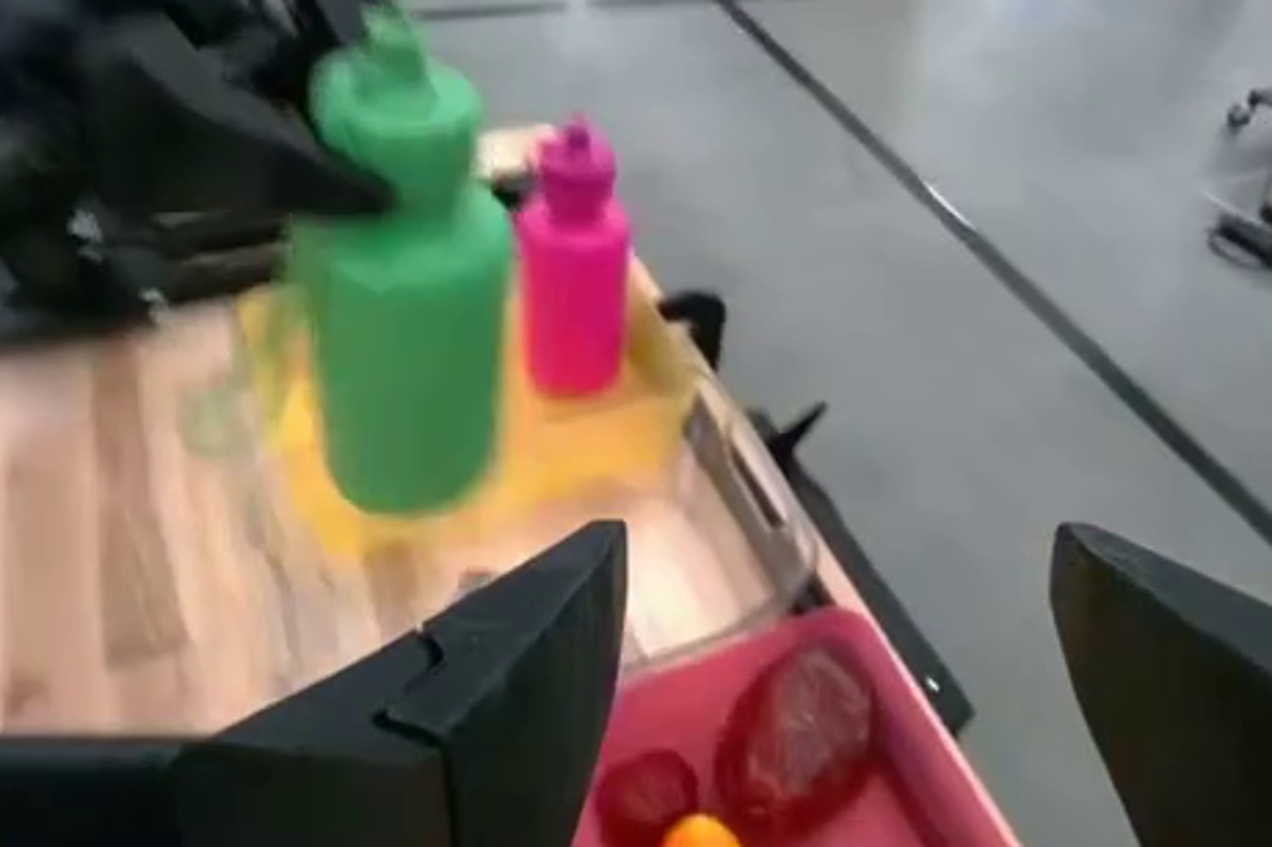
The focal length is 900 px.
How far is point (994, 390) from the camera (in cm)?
204.9
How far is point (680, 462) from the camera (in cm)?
62.1
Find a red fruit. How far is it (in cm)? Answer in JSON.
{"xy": [649, 787], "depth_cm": 43.0}
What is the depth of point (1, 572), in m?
0.495
